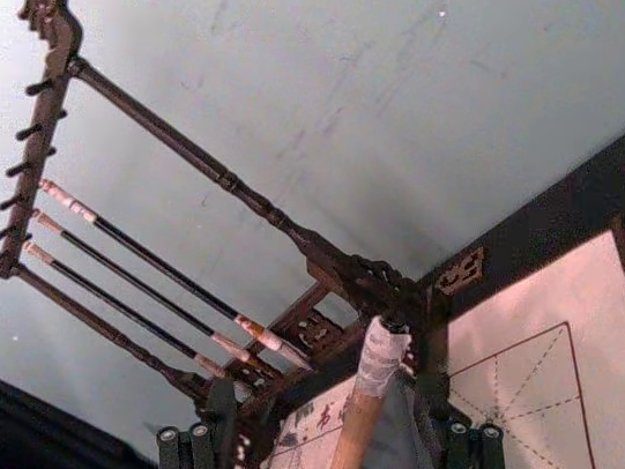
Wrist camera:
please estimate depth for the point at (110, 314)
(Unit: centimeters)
67.7
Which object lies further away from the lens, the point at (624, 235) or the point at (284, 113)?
point at (284, 113)
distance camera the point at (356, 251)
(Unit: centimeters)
46.5
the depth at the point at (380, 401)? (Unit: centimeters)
17.0
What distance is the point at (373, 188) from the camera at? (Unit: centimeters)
41.5
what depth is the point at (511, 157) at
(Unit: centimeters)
36.3
